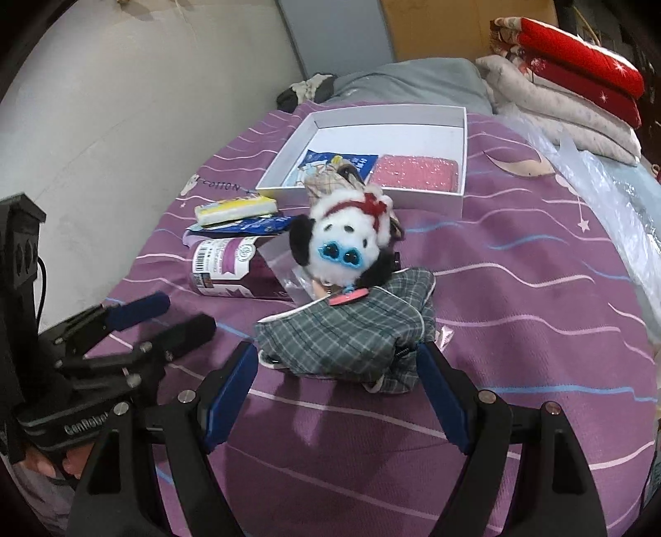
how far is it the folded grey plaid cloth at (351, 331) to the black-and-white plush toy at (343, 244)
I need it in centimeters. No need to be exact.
distance from the folded grey plaid cloth at (351, 331) to the black-and-white plush toy at (343, 244) is roughly 5 centimeters
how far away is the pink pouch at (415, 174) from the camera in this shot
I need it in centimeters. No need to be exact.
Relative to the camera, the pink pouch at (415, 174) sits at a depth of 26 centimeters.
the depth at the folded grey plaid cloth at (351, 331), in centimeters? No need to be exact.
From the viewpoint of this photo, the folded grey plaid cloth at (351, 331) is 12 centimeters away.
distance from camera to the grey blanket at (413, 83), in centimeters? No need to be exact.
From where the picture was taken, the grey blanket at (413, 83) is about 58 centimeters away.
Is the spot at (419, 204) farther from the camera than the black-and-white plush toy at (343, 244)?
yep
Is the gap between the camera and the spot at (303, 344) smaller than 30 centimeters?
yep
